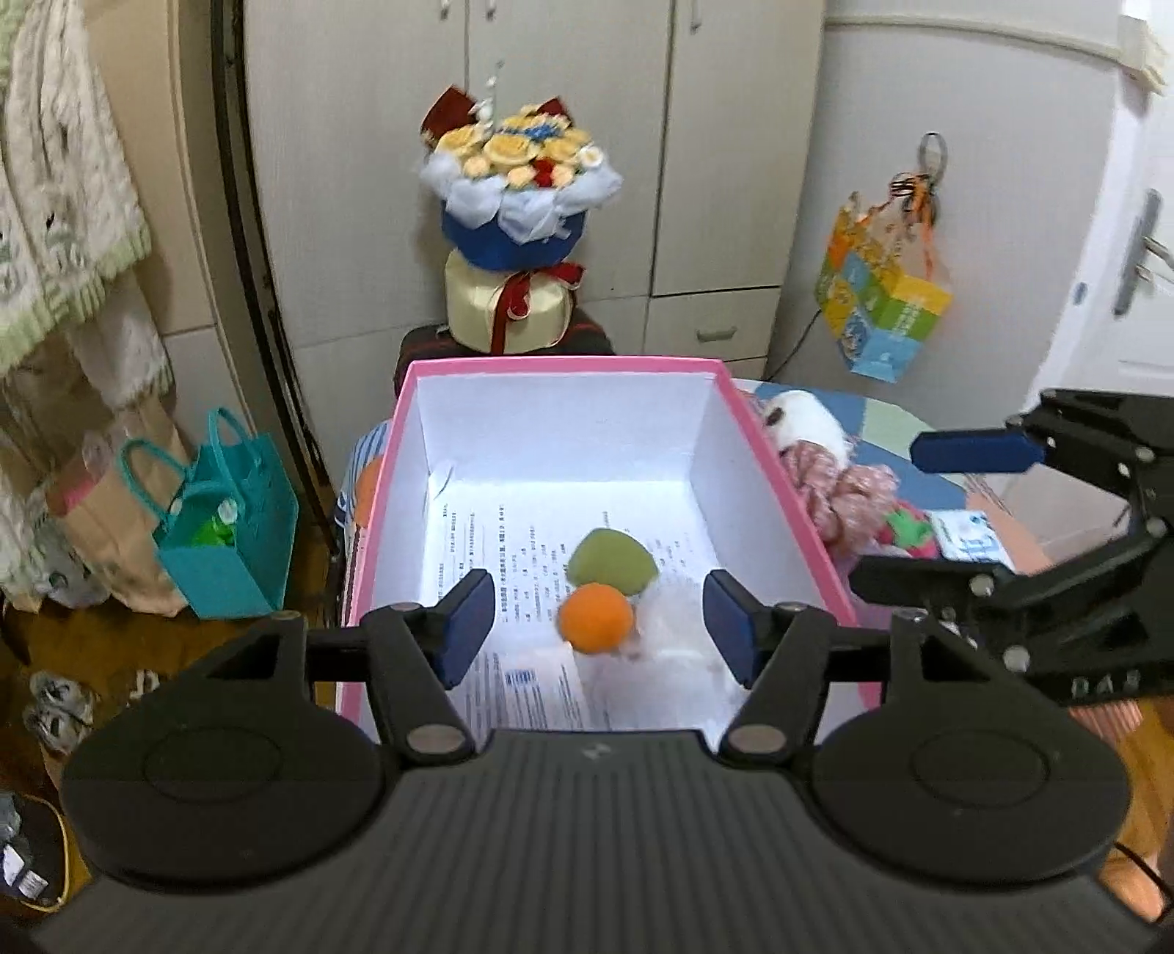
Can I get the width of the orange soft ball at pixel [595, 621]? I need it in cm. 4.1 cm
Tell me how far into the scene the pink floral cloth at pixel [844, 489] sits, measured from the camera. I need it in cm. 33.2 cm
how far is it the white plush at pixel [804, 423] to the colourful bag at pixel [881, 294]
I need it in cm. 49.7 cm
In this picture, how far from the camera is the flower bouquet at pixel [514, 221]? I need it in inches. 23.8 in
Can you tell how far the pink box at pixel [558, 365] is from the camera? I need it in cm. 33.9 cm
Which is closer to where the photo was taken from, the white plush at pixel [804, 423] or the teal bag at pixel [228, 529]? the white plush
